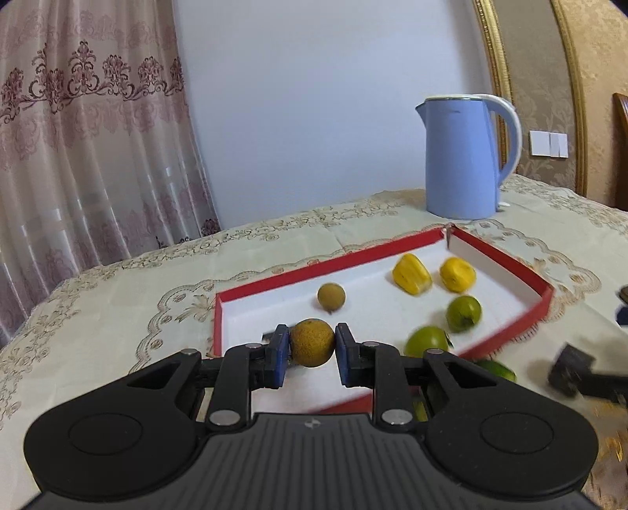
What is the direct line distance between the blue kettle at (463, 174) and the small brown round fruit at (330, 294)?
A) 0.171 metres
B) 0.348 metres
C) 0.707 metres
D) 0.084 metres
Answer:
B) 0.348 metres
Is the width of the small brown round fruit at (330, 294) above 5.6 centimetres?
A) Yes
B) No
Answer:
B) No
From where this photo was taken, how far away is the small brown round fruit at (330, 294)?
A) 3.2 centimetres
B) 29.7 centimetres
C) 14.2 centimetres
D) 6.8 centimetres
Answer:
B) 29.7 centimetres
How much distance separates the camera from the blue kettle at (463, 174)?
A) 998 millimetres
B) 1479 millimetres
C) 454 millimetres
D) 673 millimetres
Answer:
C) 454 millimetres
